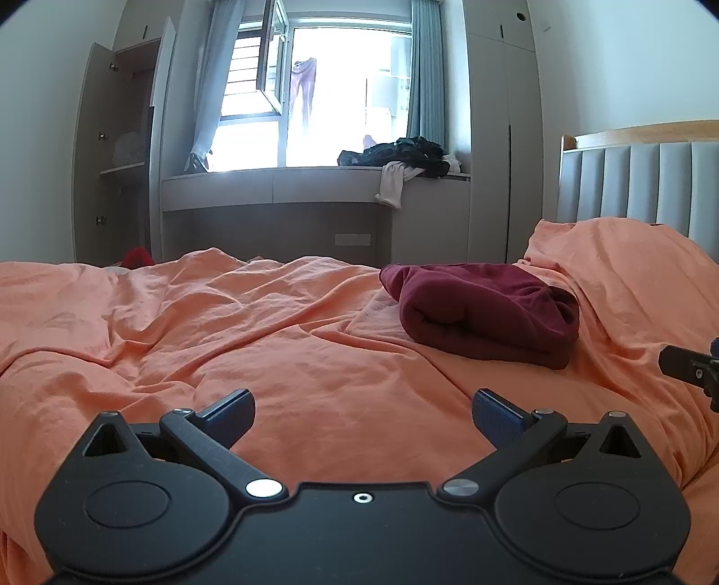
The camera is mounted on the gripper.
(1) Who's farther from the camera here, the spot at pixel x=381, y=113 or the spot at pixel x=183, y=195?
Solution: spot at pixel x=381, y=113
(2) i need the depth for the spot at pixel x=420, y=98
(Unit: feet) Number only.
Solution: 6.8
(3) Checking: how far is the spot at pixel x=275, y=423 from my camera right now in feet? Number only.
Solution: 0.6
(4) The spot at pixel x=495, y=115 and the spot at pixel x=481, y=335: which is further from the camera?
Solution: spot at pixel x=495, y=115
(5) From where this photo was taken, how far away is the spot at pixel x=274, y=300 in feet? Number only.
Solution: 1.7
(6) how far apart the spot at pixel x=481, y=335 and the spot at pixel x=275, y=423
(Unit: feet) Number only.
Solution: 0.7
